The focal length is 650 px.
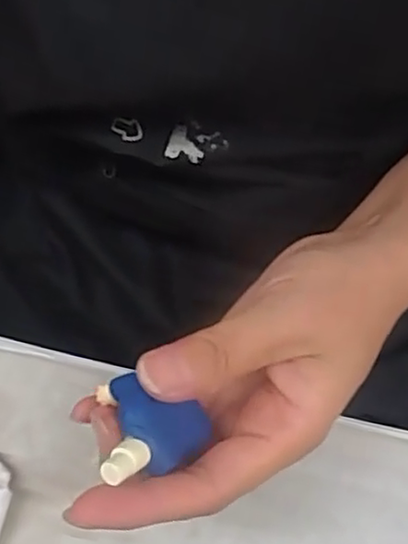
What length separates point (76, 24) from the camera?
25.6cm

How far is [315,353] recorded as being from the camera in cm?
19.9

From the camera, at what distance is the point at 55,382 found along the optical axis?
25.2 centimetres

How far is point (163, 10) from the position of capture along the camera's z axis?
0.25 m

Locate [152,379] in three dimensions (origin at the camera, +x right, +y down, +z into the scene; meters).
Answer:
(-0.015, 0.031, 0.183)

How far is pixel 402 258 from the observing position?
0.23 meters

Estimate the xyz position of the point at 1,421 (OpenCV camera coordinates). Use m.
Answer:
(-0.078, 0.059, 0.247)

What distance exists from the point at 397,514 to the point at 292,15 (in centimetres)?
18.3

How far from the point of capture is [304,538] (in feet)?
0.75

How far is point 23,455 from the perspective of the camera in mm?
242

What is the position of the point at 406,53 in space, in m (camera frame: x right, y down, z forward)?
(0.073, -0.077, 0.245)

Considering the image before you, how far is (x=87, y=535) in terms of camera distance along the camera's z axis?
0.23 m

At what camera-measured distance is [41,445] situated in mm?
243
